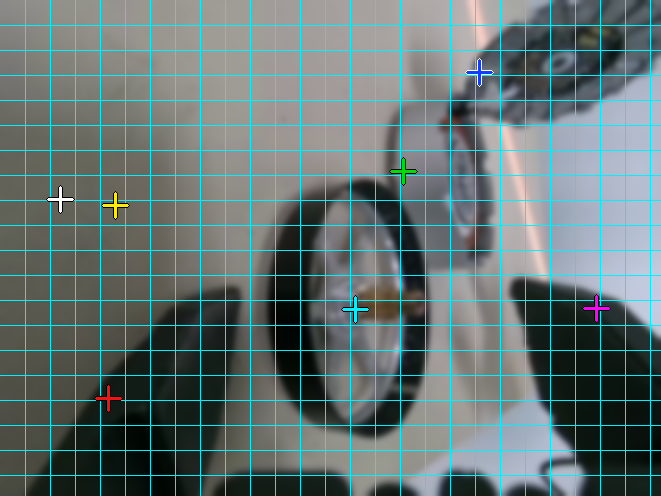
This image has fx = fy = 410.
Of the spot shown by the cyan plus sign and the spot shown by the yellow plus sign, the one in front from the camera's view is the spot shown by the yellow plus sign.
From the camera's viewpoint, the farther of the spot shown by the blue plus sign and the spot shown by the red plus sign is the spot shown by the blue plus sign.
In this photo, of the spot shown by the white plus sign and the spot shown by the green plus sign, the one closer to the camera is the spot shown by the white plus sign.
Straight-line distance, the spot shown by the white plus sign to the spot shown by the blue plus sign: 183 mm.
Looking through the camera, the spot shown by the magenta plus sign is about 74 mm away.
